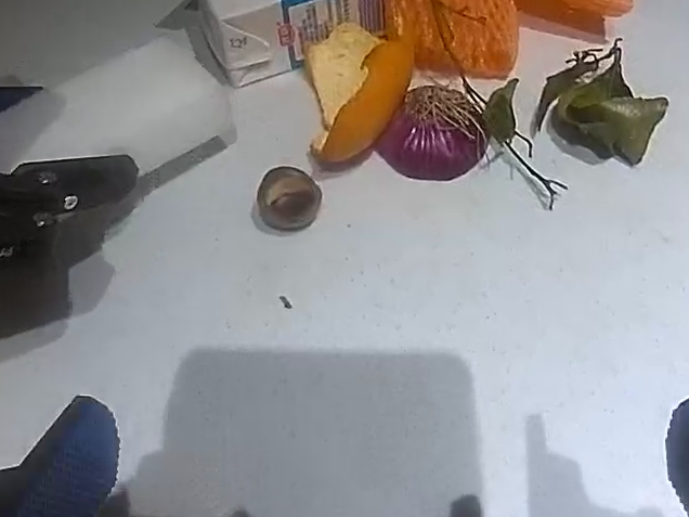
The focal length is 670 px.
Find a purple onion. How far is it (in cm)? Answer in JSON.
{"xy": [431, 142], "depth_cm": 26.3}
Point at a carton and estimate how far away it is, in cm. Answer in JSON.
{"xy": [285, 1], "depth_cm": 28.0}
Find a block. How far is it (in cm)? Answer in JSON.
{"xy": [155, 99], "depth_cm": 25.1}
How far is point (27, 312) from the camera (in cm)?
23.3
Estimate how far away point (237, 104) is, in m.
0.30
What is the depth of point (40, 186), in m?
0.19
